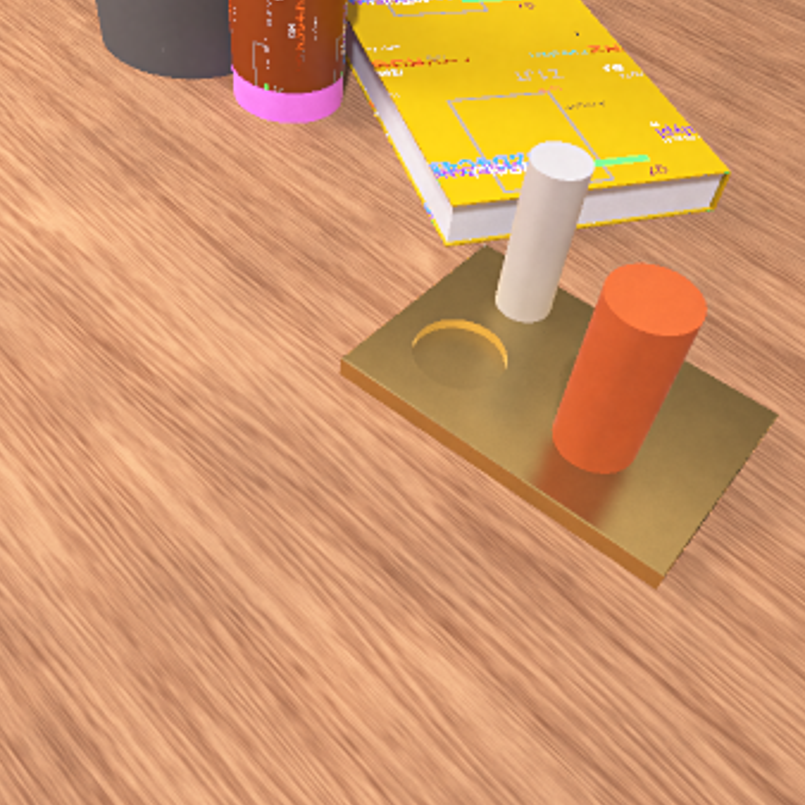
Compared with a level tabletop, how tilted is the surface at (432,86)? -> Roughly 0°
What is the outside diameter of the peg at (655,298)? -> Roughly 30 millimetres
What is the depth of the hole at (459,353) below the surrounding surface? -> Roughly 4 millimetres
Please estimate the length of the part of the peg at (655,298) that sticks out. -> Roughly 65 millimetres
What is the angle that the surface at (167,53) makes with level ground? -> Roughly 89°
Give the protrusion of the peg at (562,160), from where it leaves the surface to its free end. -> Roughly 64 millimetres
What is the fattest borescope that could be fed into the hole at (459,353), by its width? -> Roughly 35 millimetres
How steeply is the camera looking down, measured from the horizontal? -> Roughly 49°
